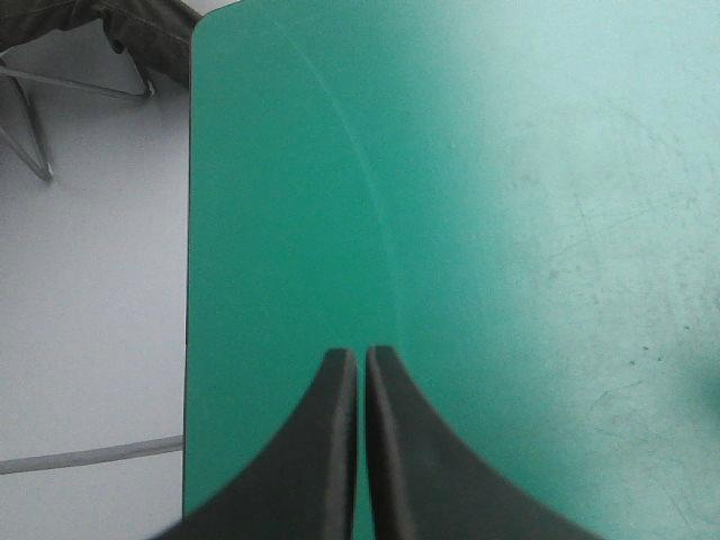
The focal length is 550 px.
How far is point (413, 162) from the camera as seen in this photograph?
0.490m

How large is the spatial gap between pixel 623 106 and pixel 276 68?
1.087ft

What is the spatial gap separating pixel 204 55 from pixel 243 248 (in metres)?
0.243

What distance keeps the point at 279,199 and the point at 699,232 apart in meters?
0.341

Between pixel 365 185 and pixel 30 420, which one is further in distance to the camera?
pixel 30 420

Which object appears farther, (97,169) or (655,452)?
(97,169)

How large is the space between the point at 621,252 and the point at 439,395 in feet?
0.559

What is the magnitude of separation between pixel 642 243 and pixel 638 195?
0.125 feet

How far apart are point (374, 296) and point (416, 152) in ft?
0.441

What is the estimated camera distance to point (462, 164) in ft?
1.555

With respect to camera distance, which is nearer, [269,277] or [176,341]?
[269,277]

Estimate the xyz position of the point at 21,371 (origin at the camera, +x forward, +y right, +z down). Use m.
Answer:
(1.609, -0.953, 0.371)

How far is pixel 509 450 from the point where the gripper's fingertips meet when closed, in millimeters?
314

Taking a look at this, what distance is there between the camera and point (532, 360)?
406 mm

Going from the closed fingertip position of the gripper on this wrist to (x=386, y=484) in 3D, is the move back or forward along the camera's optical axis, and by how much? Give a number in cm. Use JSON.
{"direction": "back", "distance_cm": 4.8}

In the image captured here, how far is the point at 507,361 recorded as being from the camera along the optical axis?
411 millimetres

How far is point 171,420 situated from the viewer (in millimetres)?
1413

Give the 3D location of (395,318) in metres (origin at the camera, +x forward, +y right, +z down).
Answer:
(0.449, 0.032, 0.062)

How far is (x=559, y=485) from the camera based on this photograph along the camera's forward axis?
37.6 cm

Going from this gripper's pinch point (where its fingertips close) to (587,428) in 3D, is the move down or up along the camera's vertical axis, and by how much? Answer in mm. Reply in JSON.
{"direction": "down", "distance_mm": 95}

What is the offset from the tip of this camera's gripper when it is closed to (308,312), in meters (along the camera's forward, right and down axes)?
(0.356, -0.041, 0.028)

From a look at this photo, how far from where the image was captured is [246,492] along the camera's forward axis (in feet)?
0.221

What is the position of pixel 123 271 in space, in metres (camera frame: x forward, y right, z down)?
(1.610, -0.667, 0.084)

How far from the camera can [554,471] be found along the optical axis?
0.379m

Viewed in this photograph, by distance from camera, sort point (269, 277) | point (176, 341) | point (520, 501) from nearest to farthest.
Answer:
point (520, 501), point (269, 277), point (176, 341)

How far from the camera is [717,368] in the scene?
1.210 ft

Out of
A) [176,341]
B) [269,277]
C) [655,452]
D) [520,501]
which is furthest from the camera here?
[176,341]
